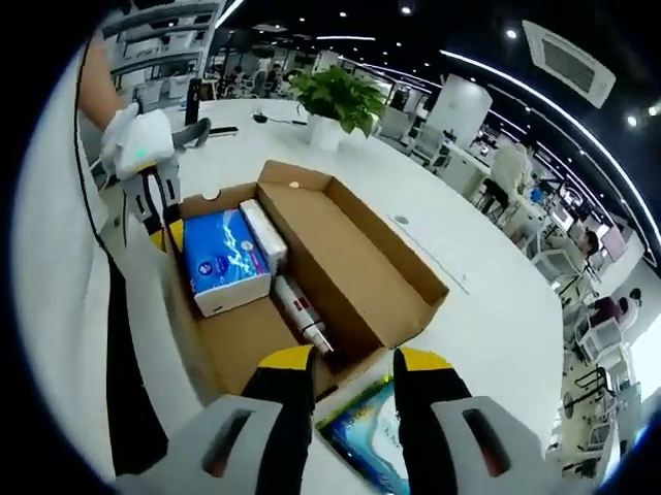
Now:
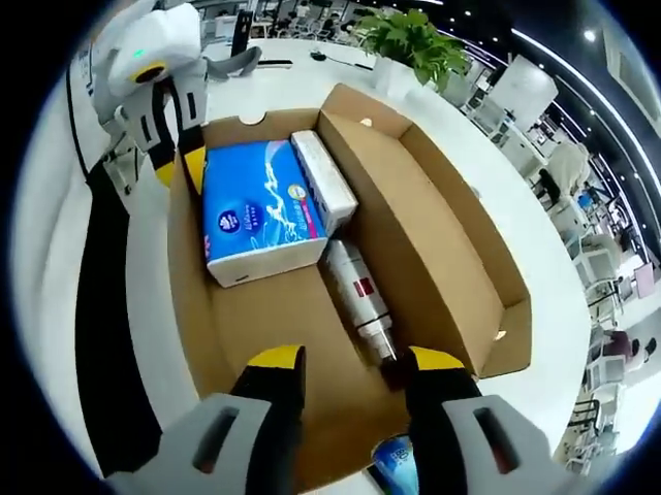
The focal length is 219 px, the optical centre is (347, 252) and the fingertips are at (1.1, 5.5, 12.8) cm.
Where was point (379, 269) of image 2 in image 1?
[310, 290]
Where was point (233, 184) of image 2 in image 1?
[204, 243]
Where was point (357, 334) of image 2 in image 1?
[303, 337]
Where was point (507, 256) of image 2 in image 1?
[422, 266]
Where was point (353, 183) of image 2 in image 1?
[283, 233]
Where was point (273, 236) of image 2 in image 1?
[234, 275]
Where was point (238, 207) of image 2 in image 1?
[210, 259]
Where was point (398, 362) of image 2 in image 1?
[334, 353]
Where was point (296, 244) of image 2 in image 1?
[251, 279]
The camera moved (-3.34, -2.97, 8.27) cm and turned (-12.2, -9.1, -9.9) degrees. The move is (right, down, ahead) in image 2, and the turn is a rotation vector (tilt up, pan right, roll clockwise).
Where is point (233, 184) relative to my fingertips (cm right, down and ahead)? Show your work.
In image 1: (204, 243)
Lens distortion: too large to triangulate
Estimated depth ≈ 16.2 cm
Right of the camera ≈ -9.7 cm
Down from the camera ≈ -5.8 cm
Offset = (right, down, depth) − fingertips = (-9.7, -5.8, 16.2) − (1.1, 5.5, 12.8) = (-10.8, -11.3, 3.4) cm
Would closing now pinch that exact spot? no
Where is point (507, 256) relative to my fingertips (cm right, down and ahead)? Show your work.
In image 1: (422, 266)
Lens distortion: too large to triangulate
Estimated depth ≈ 21.3 cm
Right of the camera ≈ 19.3 cm
Down from the camera ≈ 0.5 cm
Offset = (right, down, depth) − fingertips = (19.3, 0.5, 21.3) − (1.1, 5.5, 12.8) = (18.2, -5.0, 8.5) cm
Would closing now pinch that exact spot? no
